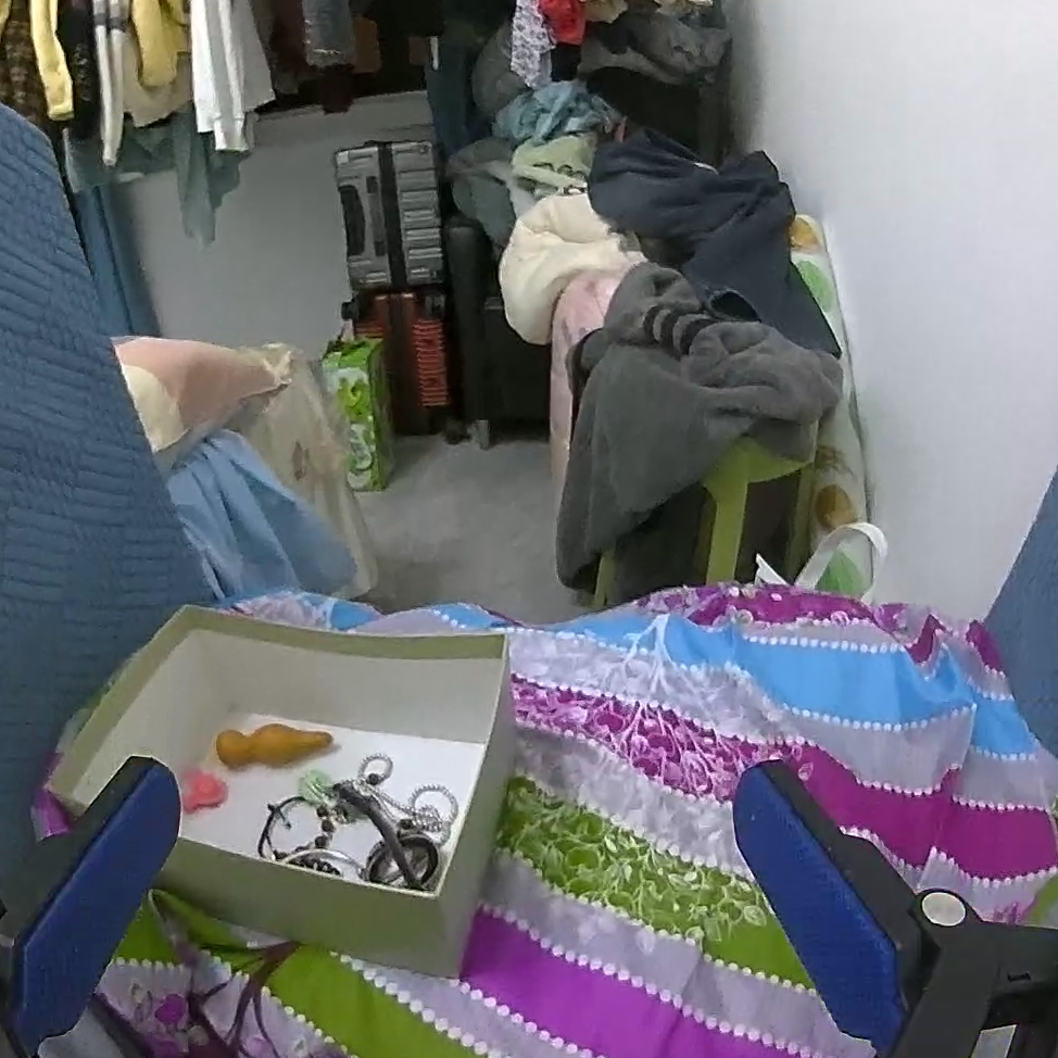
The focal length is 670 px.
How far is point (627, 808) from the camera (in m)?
0.400
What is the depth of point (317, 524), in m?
0.771
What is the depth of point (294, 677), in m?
0.465
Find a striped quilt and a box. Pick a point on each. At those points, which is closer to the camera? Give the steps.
Striped quilt: at (632, 1030), depth ≈ 28.1 cm
Box: at (355, 377), depth ≈ 148.5 cm
Comparison: 28.1 < 148.5
Answer: striped quilt
